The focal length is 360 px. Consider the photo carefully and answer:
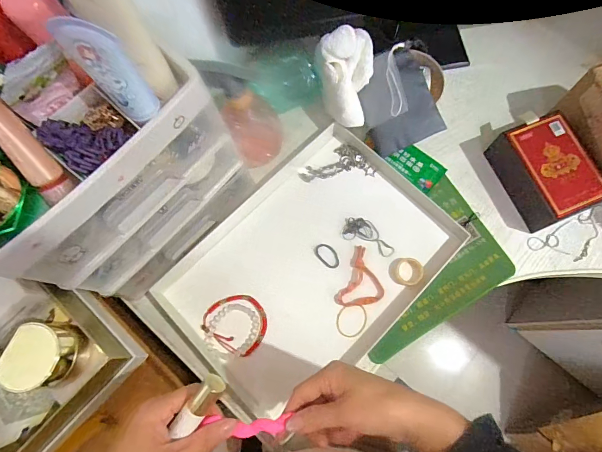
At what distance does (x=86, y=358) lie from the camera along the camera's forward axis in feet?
1.18

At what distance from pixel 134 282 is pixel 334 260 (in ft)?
0.86

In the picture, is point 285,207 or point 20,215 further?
point 285,207

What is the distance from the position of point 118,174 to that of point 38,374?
181 mm

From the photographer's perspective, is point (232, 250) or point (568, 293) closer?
point (232, 250)

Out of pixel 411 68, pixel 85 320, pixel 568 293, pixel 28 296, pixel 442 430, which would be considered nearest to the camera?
pixel 442 430

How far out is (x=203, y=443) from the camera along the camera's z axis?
29.8cm

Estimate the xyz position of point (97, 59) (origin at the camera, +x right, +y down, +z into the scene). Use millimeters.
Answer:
(-136, -112, 256)

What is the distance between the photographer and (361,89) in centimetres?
49.6

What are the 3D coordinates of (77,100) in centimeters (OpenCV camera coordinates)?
(-18.3, -10.4, 31.4)

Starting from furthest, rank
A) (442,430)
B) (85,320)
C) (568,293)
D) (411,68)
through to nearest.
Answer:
(568,293), (411,68), (85,320), (442,430)

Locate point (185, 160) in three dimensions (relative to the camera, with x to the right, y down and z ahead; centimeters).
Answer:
(-12.2, -7.0, 39.8)

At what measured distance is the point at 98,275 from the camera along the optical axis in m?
0.41

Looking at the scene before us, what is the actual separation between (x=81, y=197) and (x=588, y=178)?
56.6 cm

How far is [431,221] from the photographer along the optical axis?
499 millimetres

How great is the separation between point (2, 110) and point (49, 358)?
20.1 cm

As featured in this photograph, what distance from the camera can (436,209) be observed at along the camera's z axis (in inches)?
19.56

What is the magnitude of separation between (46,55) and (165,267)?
0.29 m

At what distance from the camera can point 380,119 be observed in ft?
1.64

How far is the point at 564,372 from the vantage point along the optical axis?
1.00 metres

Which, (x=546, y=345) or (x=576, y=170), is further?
(x=546, y=345)

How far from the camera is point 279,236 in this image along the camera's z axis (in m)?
0.53

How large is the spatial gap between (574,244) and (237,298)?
46.8 cm
